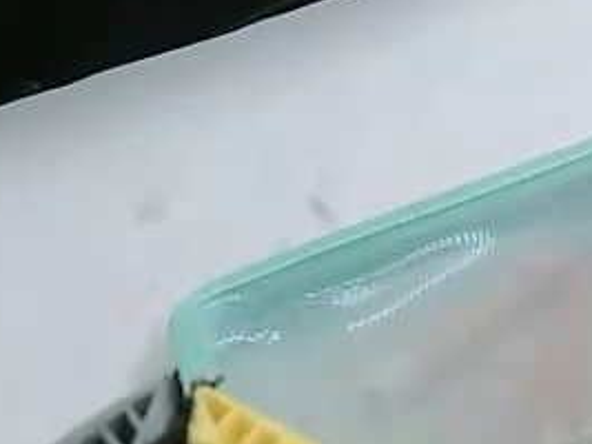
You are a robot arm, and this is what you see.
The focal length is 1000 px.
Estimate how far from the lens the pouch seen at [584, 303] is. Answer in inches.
Looks like 12.1 inches.
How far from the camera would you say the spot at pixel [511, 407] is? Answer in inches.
It's 11.0 inches away.
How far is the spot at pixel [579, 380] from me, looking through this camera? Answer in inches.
Depth: 11.2 inches.
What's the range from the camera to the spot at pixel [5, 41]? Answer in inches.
Approximately 22.9 inches.
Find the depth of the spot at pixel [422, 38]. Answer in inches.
Approximately 17.8 inches.
